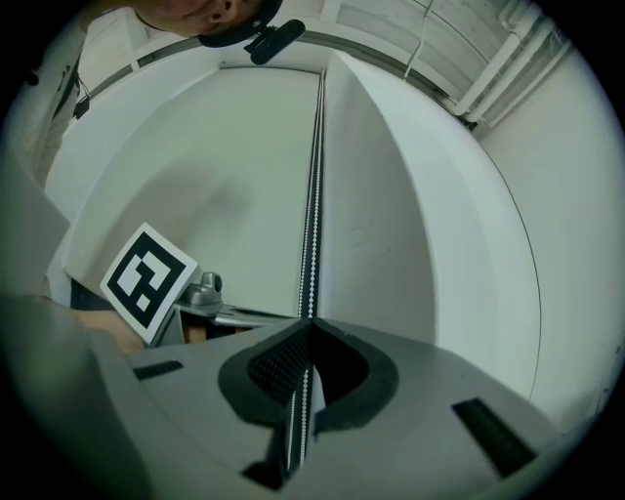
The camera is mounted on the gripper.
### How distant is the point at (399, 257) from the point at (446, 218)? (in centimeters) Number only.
3.7

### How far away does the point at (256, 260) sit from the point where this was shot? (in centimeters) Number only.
23.8

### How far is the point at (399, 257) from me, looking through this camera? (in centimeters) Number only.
8.7

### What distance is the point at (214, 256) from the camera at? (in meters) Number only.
0.223

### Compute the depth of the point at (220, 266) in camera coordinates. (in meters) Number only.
0.221

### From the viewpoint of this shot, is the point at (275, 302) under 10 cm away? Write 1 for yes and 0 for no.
0

